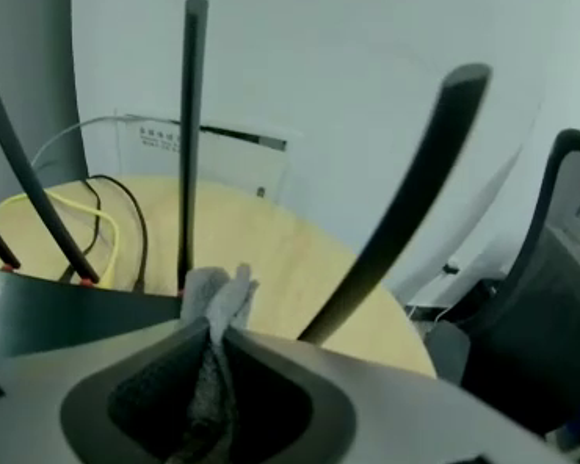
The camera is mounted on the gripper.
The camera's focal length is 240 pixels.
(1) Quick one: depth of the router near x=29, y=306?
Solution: 10.1 centimetres
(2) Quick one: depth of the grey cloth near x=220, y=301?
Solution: 11.2 centimetres
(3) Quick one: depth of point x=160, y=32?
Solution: 24.6 centimetres
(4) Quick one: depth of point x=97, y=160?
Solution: 36.3 centimetres
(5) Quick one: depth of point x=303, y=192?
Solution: 45.8 centimetres
